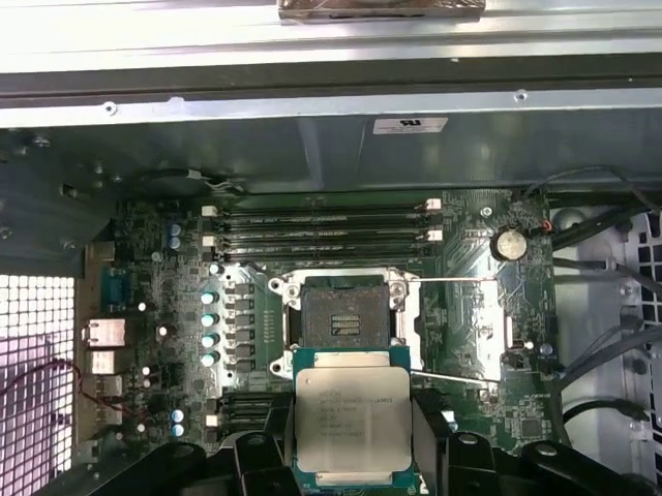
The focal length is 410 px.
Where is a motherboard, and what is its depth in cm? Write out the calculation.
Pixel: (226, 283)
Edge pixels: (124, 327), (554, 320)
Apparent size = sqrt((554 - 124)^2 + (327 - 320)^2) = 430 px
Actual size ≈ 28.0 cm
Distance from the camera = focal length * actual size / apparent size = 410 * 28.0 / 430 = 26.7 cm
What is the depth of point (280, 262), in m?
0.28
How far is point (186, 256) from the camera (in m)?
0.28
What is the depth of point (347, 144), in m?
0.19
